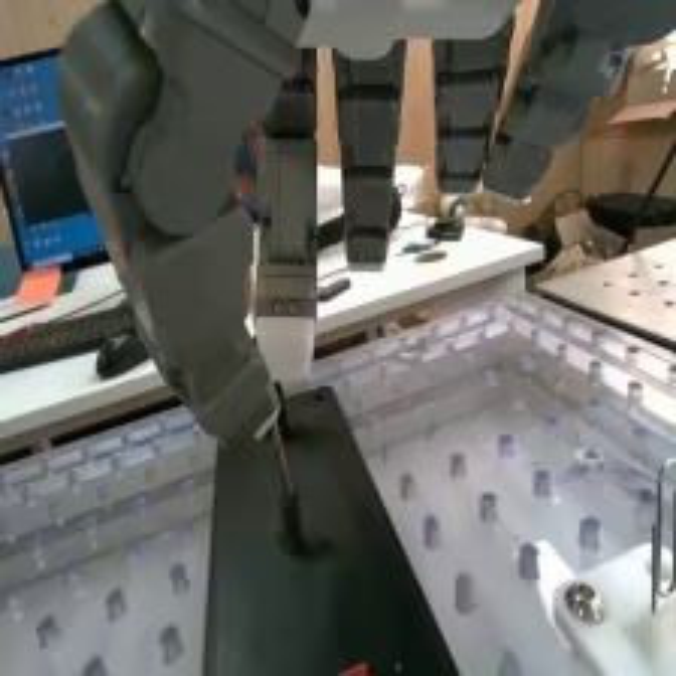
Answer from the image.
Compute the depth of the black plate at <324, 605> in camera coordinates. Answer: 5.2 in
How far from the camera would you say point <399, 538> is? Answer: 5.9 in
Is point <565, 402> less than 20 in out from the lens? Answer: yes
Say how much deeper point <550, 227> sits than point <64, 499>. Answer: 101.1 in
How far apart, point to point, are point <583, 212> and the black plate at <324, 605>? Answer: 104.5 in
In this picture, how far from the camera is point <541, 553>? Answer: 5.6 in
